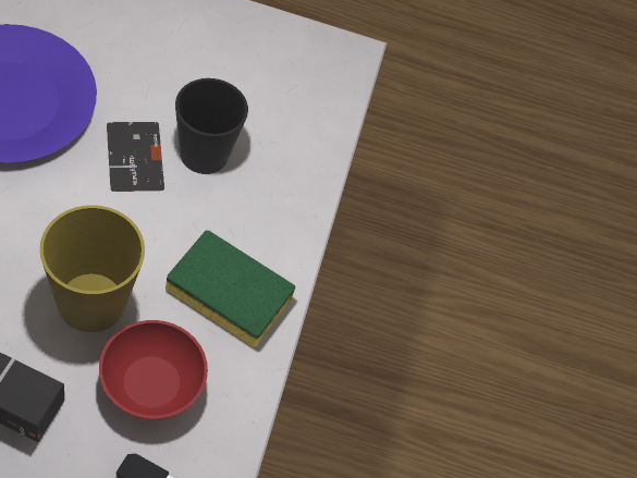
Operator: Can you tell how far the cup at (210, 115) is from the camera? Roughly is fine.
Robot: It's roughly 4 feet from the lens.
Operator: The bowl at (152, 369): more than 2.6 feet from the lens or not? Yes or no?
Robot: Yes.
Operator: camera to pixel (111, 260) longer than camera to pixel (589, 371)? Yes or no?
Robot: No.
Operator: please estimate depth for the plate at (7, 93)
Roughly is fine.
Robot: 4 feet from the camera.
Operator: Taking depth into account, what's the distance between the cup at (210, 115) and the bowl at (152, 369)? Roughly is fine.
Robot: Roughly 1 foot in a straight line.
